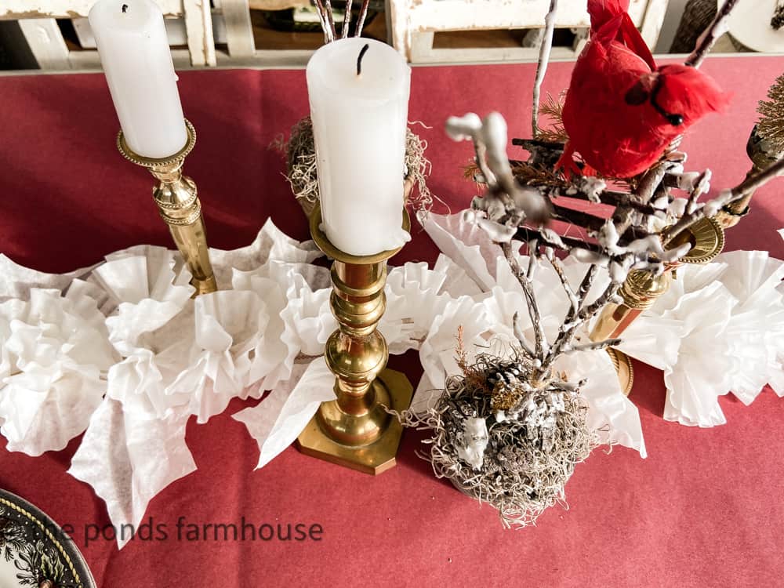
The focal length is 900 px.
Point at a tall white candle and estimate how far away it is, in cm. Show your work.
Pixel: (360, 143)
Opposite edges: (355, 38), (366, 254)
Size in the image = √((366 - 355)² + (254 - 38)²) = 216 px
True size ≈ 13.0 cm
Depth = focal length × true size / size in the image = 900 × 13.0 / 216 = 54.2 cm
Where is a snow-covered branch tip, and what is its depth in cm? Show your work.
Pixel: (498, 173)
Opposite edges: (468, 114), (532, 223)
Size in the image = √((532 - 468)² + (223 - 114)²) = 126 px
True size ≈ 6.9 cm
Depth = focal length × true size / size in the image = 900 × 6.9 / 126 = 49.3 cm
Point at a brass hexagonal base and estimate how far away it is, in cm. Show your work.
Pixel: (363, 453)
Opposite edges: (325, 460), (413, 394)
Size in the image = √((413 - 325)² + (460 - 394)²) = 110 px
True size ≈ 9.8 cm
Depth = focal length × true size / size in the image = 900 × 9.8 / 110 = 80.2 cm
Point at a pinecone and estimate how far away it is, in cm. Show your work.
Pixel: (505, 385)
Opposite edges: (502, 409), (508, 361)
Size in the image = √((508 - 502)² + (409 - 361)²) = 48 px
True size ≈ 3.6 cm
Depth = focal length × true size / size in the image = 900 × 3.6 / 48 = 67.5 cm
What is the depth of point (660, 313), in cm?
85.0
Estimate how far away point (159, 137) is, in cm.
71.7
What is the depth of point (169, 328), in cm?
84.6
